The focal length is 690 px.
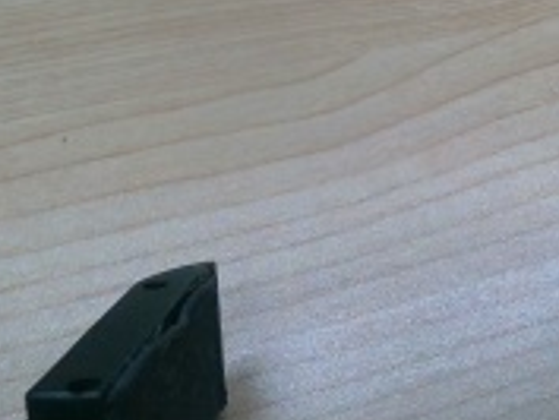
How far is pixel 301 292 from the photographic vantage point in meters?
0.12

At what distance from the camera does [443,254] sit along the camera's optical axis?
0.12 meters

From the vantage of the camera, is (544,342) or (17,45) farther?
(17,45)

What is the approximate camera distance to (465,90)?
0.456ft

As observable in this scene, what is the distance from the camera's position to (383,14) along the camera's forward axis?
0.15 meters

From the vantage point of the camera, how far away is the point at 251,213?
0.422 ft

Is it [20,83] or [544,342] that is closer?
[544,342]

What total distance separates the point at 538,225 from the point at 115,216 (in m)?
0.08

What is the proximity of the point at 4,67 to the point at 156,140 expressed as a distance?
0.132 feet

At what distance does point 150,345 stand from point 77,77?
9.4 centimetres

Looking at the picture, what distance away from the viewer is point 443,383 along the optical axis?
0.11m

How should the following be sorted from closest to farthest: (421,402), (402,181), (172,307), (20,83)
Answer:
(172,307), (421,402), (402,181), (20,83)

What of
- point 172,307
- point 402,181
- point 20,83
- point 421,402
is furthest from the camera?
point 20,83

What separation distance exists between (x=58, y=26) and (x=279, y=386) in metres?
0.10

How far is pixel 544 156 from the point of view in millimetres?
128

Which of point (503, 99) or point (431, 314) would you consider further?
point (503, 99)

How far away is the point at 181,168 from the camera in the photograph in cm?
13.6

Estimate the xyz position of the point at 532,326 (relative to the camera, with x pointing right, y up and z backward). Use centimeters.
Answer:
(4.2, -1.9, -10.9)

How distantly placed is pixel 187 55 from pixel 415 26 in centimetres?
4.9

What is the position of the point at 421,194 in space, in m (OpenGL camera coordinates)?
(0.027, 0.003, -0.126)

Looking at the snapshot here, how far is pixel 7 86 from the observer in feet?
0.50

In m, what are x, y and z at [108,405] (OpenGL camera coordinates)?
(-0.015, -0.018, -0.063)
